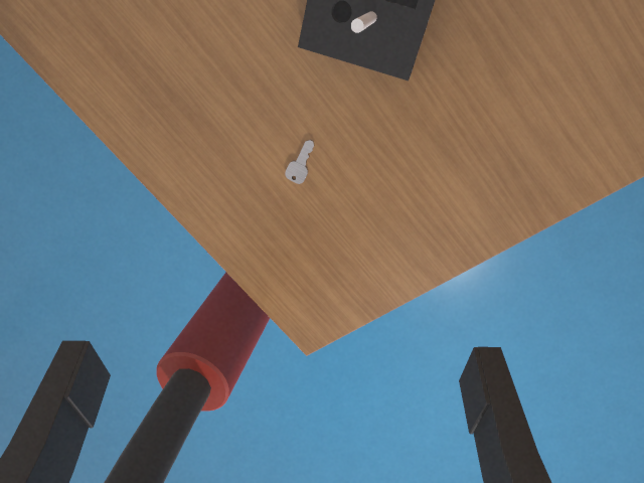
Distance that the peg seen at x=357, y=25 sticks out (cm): 6.0 cm
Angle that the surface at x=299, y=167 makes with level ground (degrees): 2 degrees
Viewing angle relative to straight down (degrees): 31 degrees
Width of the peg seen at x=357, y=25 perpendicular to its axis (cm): 0.8 cm
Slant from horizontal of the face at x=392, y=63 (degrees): 0 degrees
